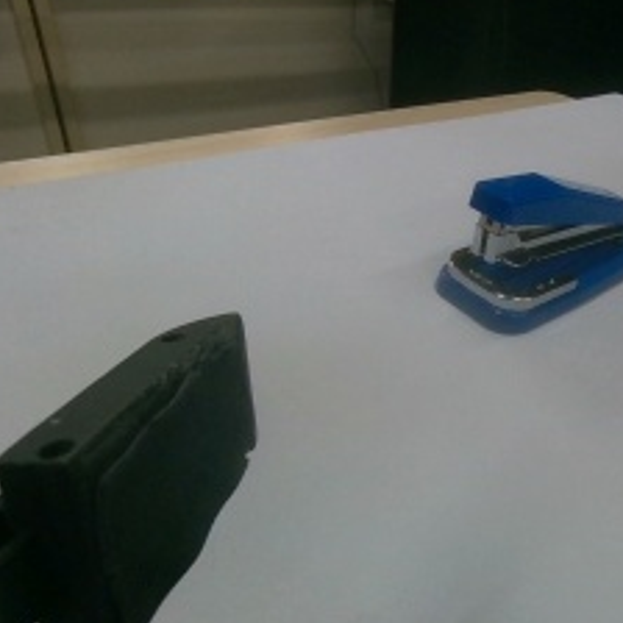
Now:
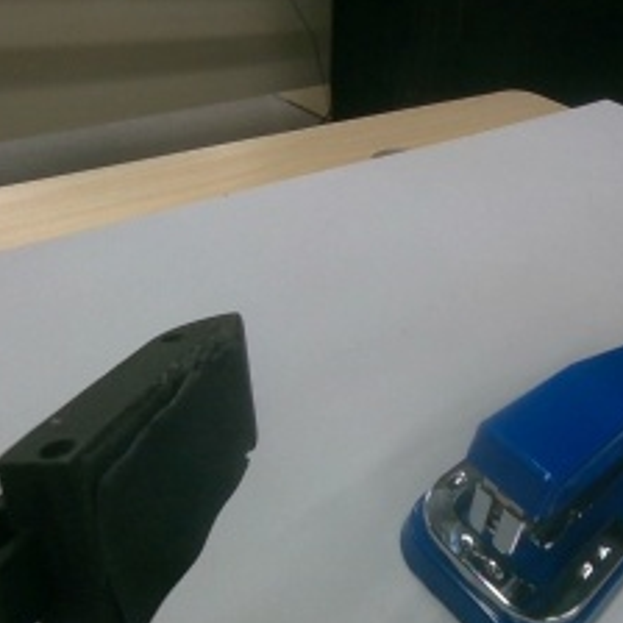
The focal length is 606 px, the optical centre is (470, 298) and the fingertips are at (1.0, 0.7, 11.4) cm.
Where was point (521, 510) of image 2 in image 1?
[497, 225]
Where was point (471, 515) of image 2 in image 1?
[472, 249]
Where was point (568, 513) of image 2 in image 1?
[530, 251]
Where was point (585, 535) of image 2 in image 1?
[541, 272]
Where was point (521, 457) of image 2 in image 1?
[495, 193]
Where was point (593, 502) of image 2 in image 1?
[548, 255]
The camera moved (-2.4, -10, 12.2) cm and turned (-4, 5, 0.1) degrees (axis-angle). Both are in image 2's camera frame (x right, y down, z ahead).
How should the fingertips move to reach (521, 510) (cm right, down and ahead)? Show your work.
Same point in image 1: (497, 225)
Lens distortion: small
Without the rotation = (497, 225) rotated by (4, -5, -0.1) degrees = (444, 182)
Parallax in y = 182 - 510 = -328 px
Pixels from centre = 182 - 298 = -116 px
Depth = (focal length * move down - pixels from centre * move ahead) / parallax = (606 * (-10) - (-116) * 12.2) / (-328) = (-6060 - (-1415.2)) / (-328) = -4644.8 / (-328) = 14.2 cm
Right of the camera = (x - centre x) * depth / focal length = (521 - 470) * 14.2 / 606 = 1.2 cm
Down from the camera = (y - centre y) * depth / focal length = (510 - 298) * 14.2 / 606 = 5.0 cm
Offset = (right, down, depth) - fingertips = (1.2, 5.0, 14.2) - (1.0, 0.7, 11.4) = (0.2, 4.3, 2.8) cm
Would closing now pinch that exact spot? no
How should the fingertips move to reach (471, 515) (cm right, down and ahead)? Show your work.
Same point in image 1: (472, 249)
Lens distortion: small
Without the rotation = (472, 249) rotated by (4, -5, -0.1) degrees = (419, 206)
Parallax in y = 206 - 515 = -309 px
Pixels from centre = 206 - 298 = -92 px
Depth = (focal length * move down - pixels from centre * move ahead) / parallax = (606 * (-10) - (-92) * 12.2) / (-309) = (-6060 - (-1122.4)) / (-309) = -4937.6 / (-309) = 16.0 cm
Right of the camera = (x - centre x) * depth / focal length = (471 - 470) * 16.0 / 606 = 0.0 cm
Down from the camera = (y - centre y) * depth / focal length = (515 - 298) * 16.0 / 606 = 5.7 cm
Offset = (right, down, depth) - fingertips = (0.0, 5.7, 16.0) - (1.0, 0.7, 11.4) = (-1.0, 5.0, 4.6) cm
Would closing now pinch that exact spot? no
